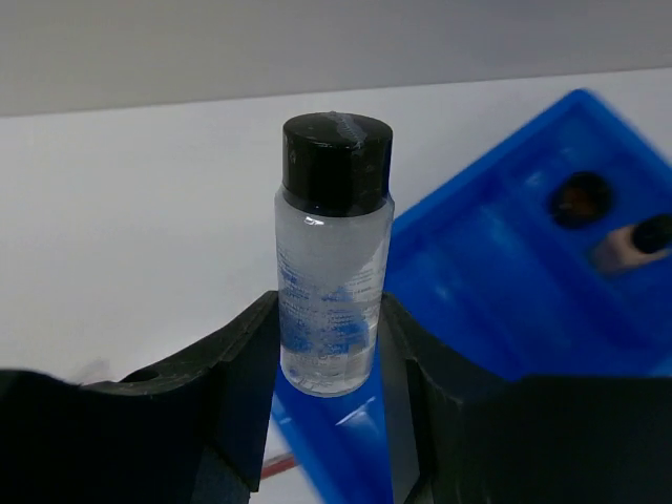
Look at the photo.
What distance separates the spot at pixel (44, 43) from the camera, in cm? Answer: About 38.8 cm.
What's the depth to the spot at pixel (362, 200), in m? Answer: Close to 0.103 m.
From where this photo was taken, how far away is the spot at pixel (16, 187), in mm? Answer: Its depth is about 459 mm.
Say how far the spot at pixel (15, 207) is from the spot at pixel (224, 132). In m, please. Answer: Just about 0.248 m.
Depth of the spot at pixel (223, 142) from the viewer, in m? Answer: The spot at pixel (223, 142) sits about 0.445 m away.
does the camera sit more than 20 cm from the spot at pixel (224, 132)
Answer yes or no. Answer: yes
